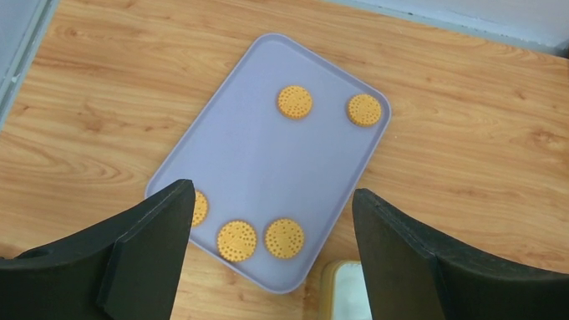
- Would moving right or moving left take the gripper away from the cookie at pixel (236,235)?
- Right
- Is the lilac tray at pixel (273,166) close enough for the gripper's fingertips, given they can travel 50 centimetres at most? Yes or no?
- Yes
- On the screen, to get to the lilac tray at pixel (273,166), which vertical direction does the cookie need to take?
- Up
